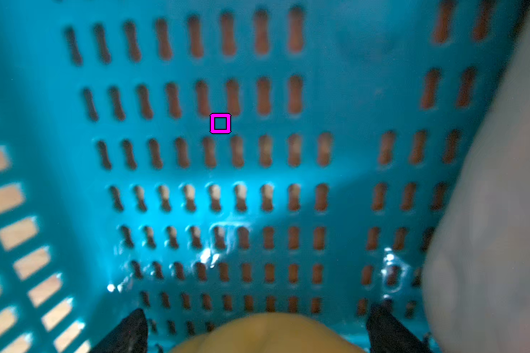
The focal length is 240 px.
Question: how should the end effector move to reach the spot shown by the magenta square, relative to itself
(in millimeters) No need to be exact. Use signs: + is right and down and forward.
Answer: (-11, -69, +14)

